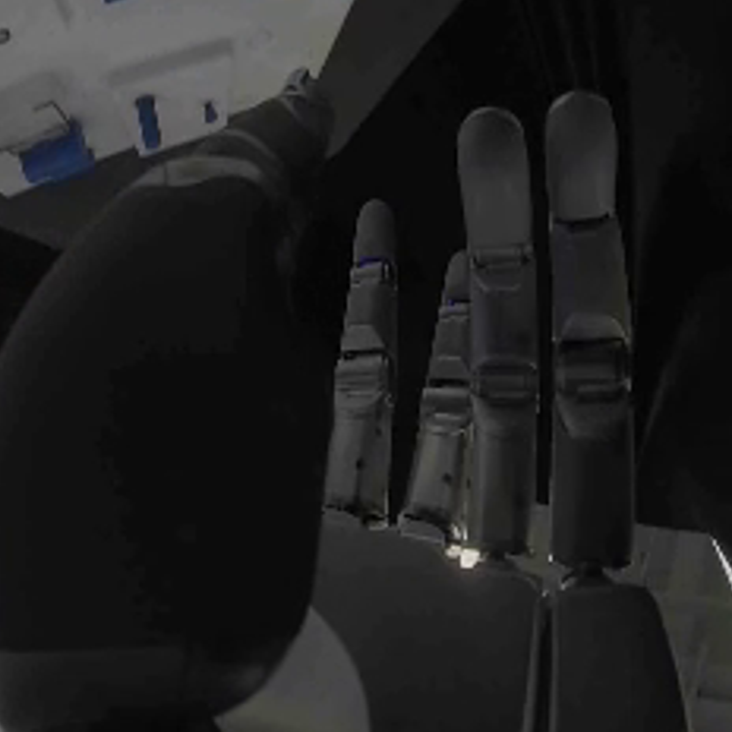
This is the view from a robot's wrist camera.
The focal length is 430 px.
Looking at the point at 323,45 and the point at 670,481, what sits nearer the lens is the point at 323,45.
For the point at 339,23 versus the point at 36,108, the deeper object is the point at 339,23.
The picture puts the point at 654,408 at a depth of 885 millimetres.
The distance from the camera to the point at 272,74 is 385 millimetres.
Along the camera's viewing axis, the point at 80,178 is 430 millimetres out.
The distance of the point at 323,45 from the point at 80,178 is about 328 millimetres.
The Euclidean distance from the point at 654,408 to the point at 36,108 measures 1146 millimetres.
